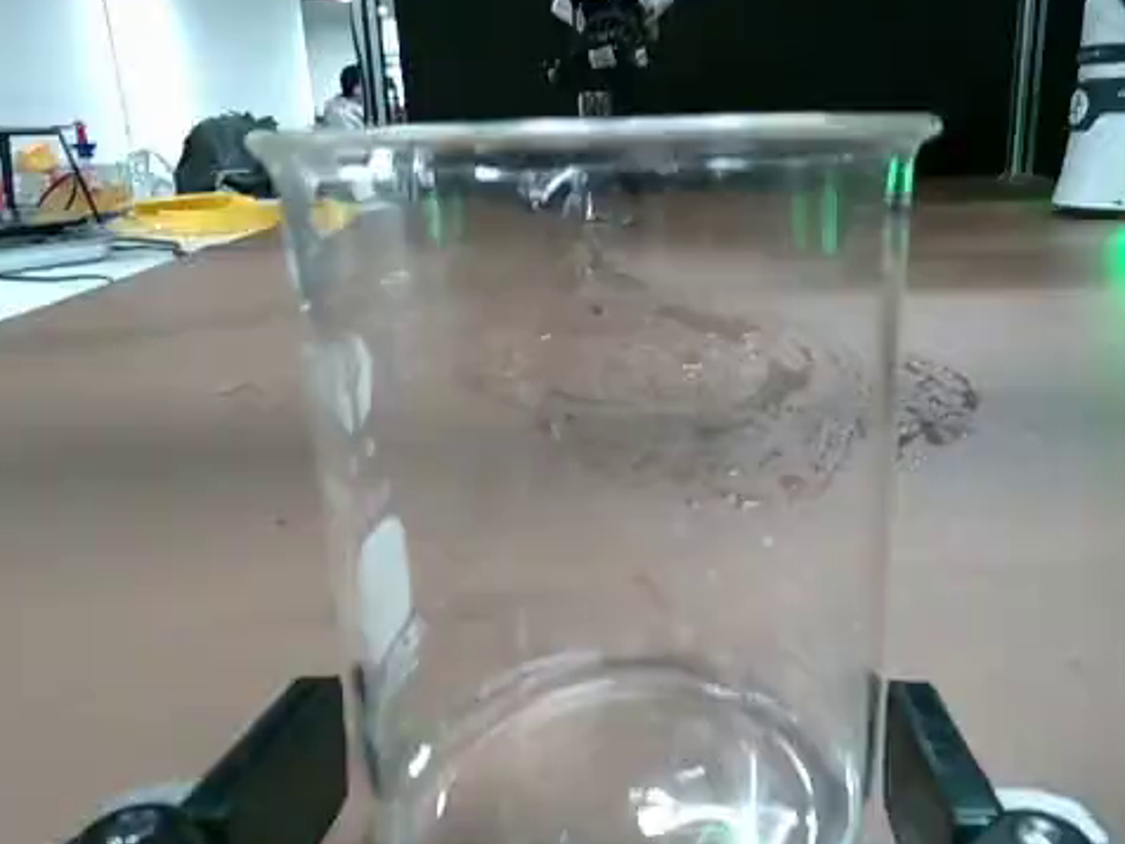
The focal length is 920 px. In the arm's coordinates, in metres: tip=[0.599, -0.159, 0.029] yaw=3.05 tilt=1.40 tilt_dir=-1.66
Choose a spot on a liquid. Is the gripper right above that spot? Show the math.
Liquid: at (625, 804)
Where the gripper would land: (619, 691)
Error right in the image ≈ 0.000 m
Error up in the image ≈ -0.013 m
Image right, in the arm's axes = (cos(yaw), sin(yaw)) = (cos(3.05), sin(3.05)) = (-0.996, 0.091)
Image up, in the arm's axes = (-sin(yaw), cos(yaw)) = (-0.091, -0.996)
Move = error right × image right + error up × image up = 0.000 × (-0.996, 0.091) + (-0.013) × (-0.091, -0.996) = (0.001, 0.013) m
New position = tip + move = (0.599, -0.159) + (0.001, 0.013) = (0.600, -0.146) m
Length of the move = √(0.001² + 0.013²) = 0.013 m
Lined up (within 0.02 m)? 0.013 < 0.02, so yes
